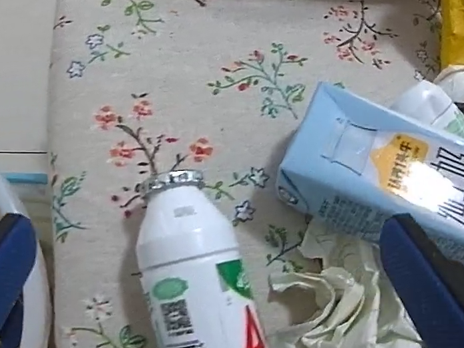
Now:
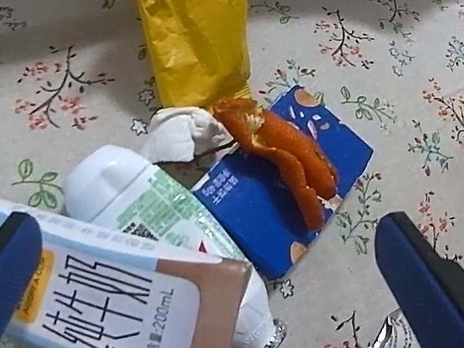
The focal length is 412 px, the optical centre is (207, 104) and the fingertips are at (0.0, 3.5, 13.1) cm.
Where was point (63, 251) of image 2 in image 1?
[436, 143]
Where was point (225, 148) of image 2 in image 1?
out of view
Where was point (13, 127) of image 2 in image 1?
[324, 54]
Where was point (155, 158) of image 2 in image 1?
[454, 99]
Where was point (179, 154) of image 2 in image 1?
out of view
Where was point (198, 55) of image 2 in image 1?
out of view
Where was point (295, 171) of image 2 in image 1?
out of view
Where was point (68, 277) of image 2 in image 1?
[438, 165]
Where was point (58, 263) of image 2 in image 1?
[431, 153]
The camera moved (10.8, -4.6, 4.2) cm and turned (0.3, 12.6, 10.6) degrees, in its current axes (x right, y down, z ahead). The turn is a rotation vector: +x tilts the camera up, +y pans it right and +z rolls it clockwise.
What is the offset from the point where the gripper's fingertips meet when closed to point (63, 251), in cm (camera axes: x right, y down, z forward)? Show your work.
Same point in image 1: (436, 143)
Lens distortion: too large to triangulate
Estimated depth: about 12.5 cm
Right of the camera: about -4.8 cm
Down from the camera: about 4.9 cm
From the fingertips = (right, down, depth) - fingertips = (-4.8, 4.9, 12.5) - (0.0, 3.5, 13.1) = (-4.8, 1.4, -0.6) cm
Is that point where the fingertips would close? maybe
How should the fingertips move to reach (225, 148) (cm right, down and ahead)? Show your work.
Same point in image 1: out of view, so can't triangulate
Estimated depth: about 20.6 cm
Right of the camera = (x - centre x) * depth / focal length = (225 - 207) * 20.6 / 412 = 0.9 cm
Down from the camera = (y - centre y) * depth / focal length = (148 - 104) * 20.6 / 412 = 2.2 cm
From the fingertips = (right, down, depth) - fingertips = (0.9, 2.2, 20.6) - (0.0, 3.5, 13.1) = (0.9, -1.3, 7.5) cm
Is that point where the fingertips would close? no
